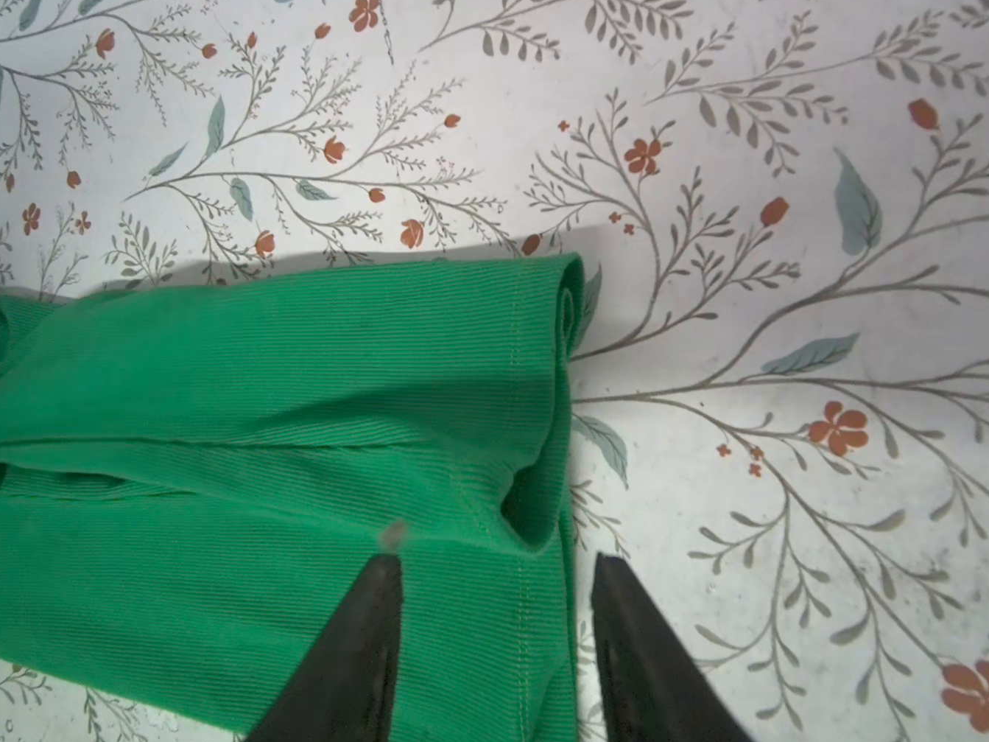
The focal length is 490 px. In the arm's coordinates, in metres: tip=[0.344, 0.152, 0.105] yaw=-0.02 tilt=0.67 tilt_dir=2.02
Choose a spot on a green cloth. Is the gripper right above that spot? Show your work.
Green cloth: at (171, 463)
Spot straight below the gripper: (577, 480)
Gap right in the image: about -0.169 m
Gap up in the image: about 0.001 m
Image right, in the arm's axes = (cos(yaw), sin(yaw)) = (cos(-0.02), sin(-0.02)) = (1.000, -0.020)
Image up, in the arm's axes = (-sin(yaw), cos(yaw)) = (0.020, 1.000)
Move = gap right * image right + gap up * image up = -0.169 * (1.000, -0.020) + 0.001 * (0.020, 1.000) = (-0.169, 0.004) m
Target = tip + move = (0.344, 0.152) + (-0.169, 0.004) = (0.175, 0.156) m
Distance to move = sqrt((-0.169)^2 + 0.004^2) = 0.169 m
Lined up (within 0.02 m)? 0.169 >= 0.02, so no
